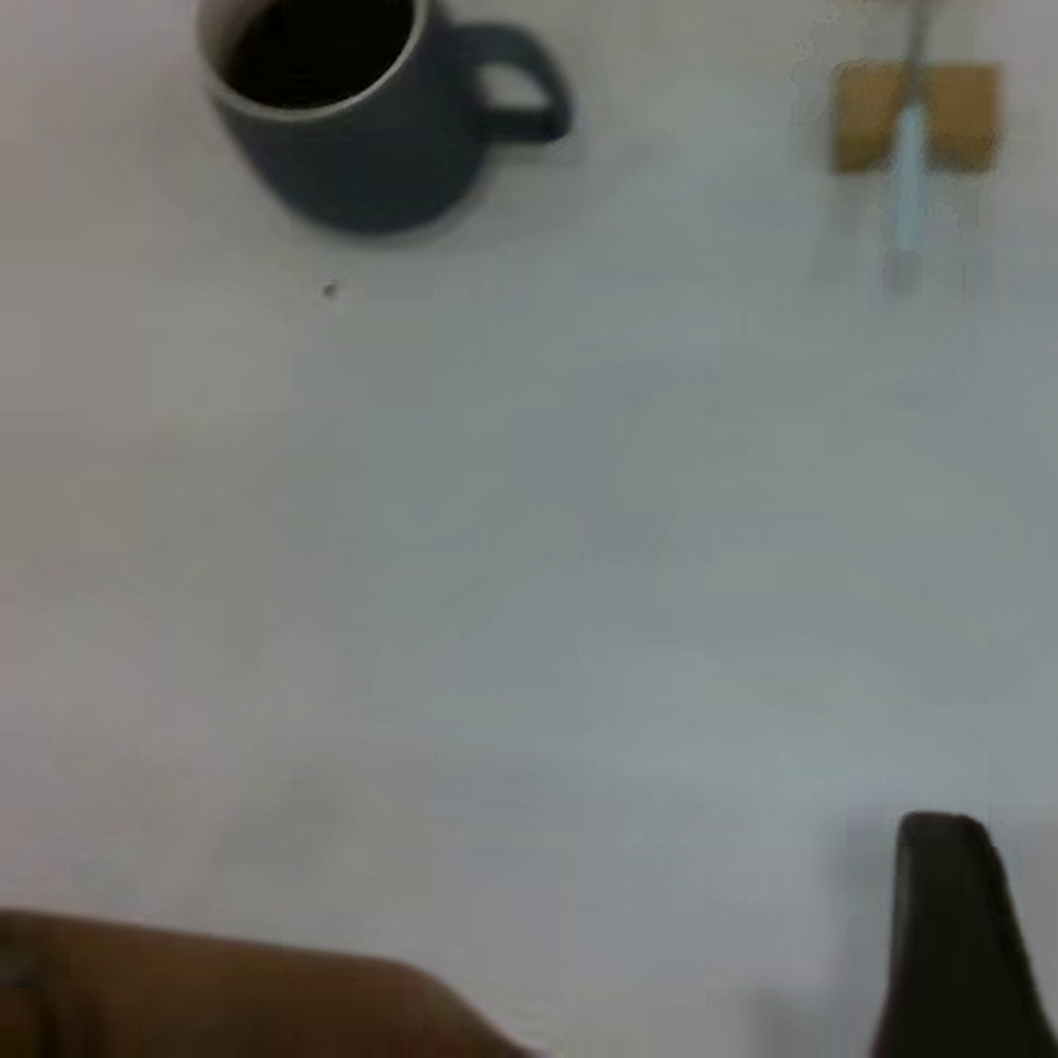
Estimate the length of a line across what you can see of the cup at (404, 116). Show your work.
True size ≈ 12.6 cm
Endpoints: (219, 116), (571, 116)
Apparent size = 571 - 219 = 352 px
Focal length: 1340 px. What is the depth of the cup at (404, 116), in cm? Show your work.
Distance = focal length · true size / apparent size = 1340 · 12.6 / 352 = 48.0 cm
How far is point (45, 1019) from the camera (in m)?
0.458
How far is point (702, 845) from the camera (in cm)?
46.4
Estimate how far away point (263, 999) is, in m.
0.457
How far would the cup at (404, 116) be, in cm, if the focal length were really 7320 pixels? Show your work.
Distance = focal length · true size / apparent size = 7320 · 12.6 / 352 = 262.0 cm
